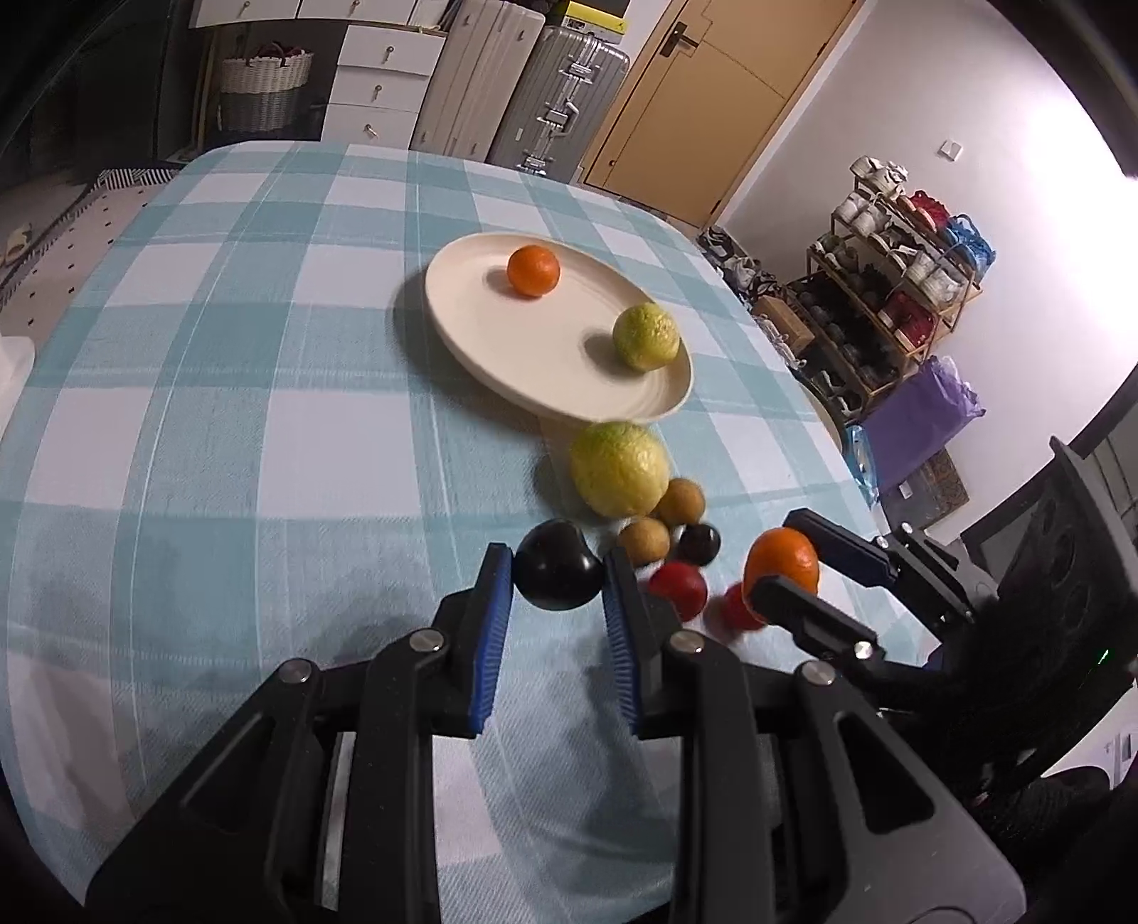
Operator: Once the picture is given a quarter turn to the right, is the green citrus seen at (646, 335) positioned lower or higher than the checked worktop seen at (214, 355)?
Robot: lower
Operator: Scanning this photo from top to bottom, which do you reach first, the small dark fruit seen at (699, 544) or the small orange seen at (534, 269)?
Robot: the small orange
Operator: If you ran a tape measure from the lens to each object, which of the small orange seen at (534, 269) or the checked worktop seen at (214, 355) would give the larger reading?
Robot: the small orange
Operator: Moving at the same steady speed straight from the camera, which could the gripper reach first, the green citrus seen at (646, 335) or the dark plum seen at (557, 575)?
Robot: the dark plum
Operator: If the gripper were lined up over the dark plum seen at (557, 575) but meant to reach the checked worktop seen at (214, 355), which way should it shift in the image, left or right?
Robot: left
